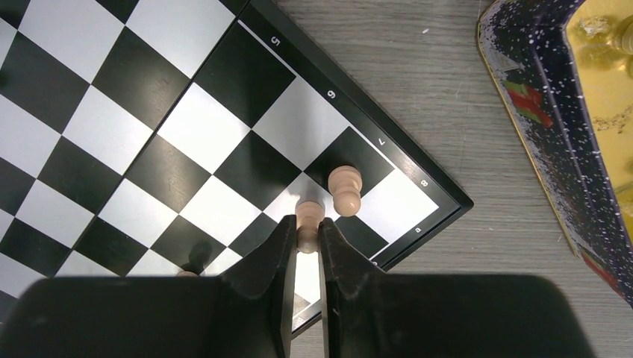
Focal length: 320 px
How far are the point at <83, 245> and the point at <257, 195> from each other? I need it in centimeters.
10.6 centimeters
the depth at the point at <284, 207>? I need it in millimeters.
166 millimeters
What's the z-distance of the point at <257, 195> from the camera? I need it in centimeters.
16.3 centimeters
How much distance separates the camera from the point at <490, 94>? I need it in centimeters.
15.4 centimeters
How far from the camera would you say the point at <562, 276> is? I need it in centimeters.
20.4 centimeters
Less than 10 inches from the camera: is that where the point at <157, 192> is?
Yes
